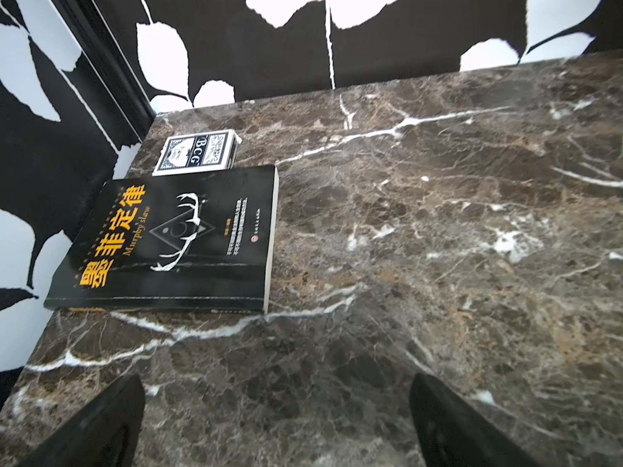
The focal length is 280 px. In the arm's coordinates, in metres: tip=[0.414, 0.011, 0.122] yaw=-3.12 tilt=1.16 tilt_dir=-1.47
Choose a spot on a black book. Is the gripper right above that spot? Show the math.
Black book: pixel (176, 238)
Going straight down, the gripper lands at: (305, 425)
Gap right in the image: about -0.111 m
Gap up in the image: about 0.140 m
Image right, in the arm's axes = (cos(yaw), sin(yaw)) = (cos(-3.12), sin(-3.12)) = (-1.000, -0.022)
Image up, in the arm's axes = (-sin(yaw), cos(yaw)) = (0.022, -1.000)
Move = gap right * image right + gap up * image up = -0.111 * (-1.000, -0.022) + 0.140 * (0.022, -1.000) = (0.114, -0.138) m
Goal = tip + move = (0.414, 0.011) + (0.114, -0.138) = (0.528, -0.127) m
Length of the move = sqrt(0.114^2 + (-0.138)^2) = 0.179 m
Lined up (within 0.02 m)? 0.179 >= 0.02, so no
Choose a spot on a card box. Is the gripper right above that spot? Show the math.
Card box: pixel (196, 154)
Going straight down, the gripper lands at: (305, 425)
Gap right in the image: about -0.109 m
Gap up in the image: about 0.251 m
Image right, in the arm's axes = (cos(yaw), sin(yaw)) = (cos(-3.12), sin(-3.12)) = (-1.000, -0.022)
Image up, in the arm's axes = (-sin(yaw), cos(yaw)) = (0.022, -1.000)
Move = gap right * image right + gap up * image up = -0.109 * (-1.000, -0.022) + 0.251 * (0.022, -1.000) = (0.115, -0.249) m
Goal = tip + move = (0.414, 0.011) + (0.115, -0.249) = (0.529, -0.238) m
Length of the move = sqrt(0.115^2 + (-0.249)^2) = 0.274 m
Lined up (within 0.02 m)? 0.274 >= 0.02, so no
